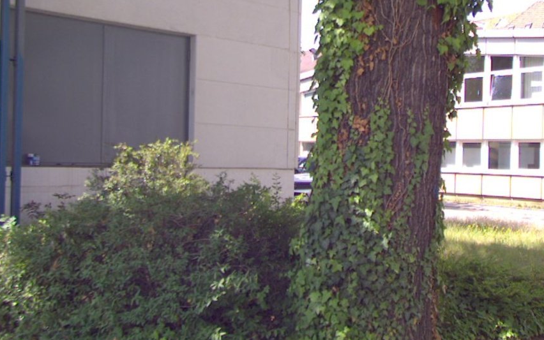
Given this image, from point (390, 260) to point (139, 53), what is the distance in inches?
221

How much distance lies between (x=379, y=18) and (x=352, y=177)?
89 cm

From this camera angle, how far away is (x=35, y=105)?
974 cm

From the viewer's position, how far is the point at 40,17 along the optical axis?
971cm

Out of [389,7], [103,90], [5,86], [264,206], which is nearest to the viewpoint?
[389,7]

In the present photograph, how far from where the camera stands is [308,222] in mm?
3702

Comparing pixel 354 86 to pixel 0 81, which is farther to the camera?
pixel 0 81

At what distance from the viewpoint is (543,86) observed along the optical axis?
22409 millimetres

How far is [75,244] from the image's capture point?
12.8 ft

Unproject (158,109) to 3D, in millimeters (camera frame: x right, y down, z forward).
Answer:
(-1936, -1001, 10936)

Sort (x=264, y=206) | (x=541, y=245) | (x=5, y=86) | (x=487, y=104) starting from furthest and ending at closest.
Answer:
(x=487, y=104), (x=541, y=245), (x=5, y=86), (x=264, y=206)

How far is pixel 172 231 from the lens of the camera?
12.8ft

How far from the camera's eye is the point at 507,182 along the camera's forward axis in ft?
75.2

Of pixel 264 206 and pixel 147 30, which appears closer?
pixel 264 206

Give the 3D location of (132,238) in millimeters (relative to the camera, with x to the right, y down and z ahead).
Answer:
(-826, 395, 3834)

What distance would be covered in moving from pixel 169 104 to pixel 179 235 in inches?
284

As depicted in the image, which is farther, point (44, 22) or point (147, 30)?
point (147, 30)

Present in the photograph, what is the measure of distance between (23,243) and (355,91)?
2.41 m

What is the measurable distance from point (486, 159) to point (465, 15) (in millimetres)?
20869

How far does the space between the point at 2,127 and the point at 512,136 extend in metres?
18.5

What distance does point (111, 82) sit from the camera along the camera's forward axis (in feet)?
34.2

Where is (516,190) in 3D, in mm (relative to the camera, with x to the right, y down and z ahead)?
(8909, 715, 22652)

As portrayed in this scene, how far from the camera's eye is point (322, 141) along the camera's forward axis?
3630mm
